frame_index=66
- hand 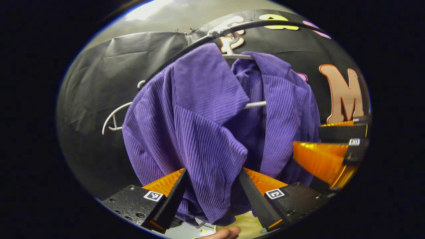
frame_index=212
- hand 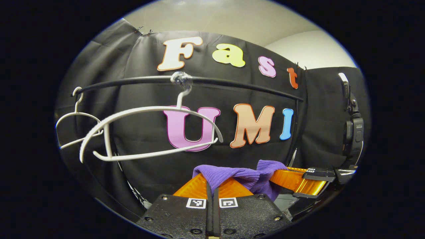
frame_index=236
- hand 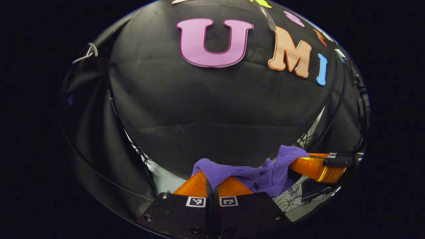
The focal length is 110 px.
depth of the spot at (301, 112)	0.496 metres.
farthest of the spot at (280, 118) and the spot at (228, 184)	The spot at (280, 118).
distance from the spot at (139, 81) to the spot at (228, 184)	0.475 metres.
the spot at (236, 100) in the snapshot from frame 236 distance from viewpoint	0.450 metres.
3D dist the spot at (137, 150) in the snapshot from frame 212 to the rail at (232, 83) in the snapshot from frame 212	0.598 metres.
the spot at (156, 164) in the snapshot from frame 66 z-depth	0.129 metres.
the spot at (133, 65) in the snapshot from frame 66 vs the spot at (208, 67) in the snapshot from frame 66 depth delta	0.283 metres.
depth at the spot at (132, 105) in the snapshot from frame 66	0.125 metres.
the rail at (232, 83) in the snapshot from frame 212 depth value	0.236 metres.
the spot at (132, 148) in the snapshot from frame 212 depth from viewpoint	0.454 metres.
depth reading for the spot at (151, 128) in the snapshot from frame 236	0.462 metres.
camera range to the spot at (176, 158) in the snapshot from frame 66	0.136 metres.
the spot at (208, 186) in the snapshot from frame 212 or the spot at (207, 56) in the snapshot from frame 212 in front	The spot at (208, 186) in the snapshot from frame 212.
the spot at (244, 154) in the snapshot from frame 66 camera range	0.103 metres.
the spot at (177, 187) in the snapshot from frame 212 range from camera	0.540 metres.
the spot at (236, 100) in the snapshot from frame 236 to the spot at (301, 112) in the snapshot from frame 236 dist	0.465 metres.
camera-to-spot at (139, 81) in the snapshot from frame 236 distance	0.331 metres.
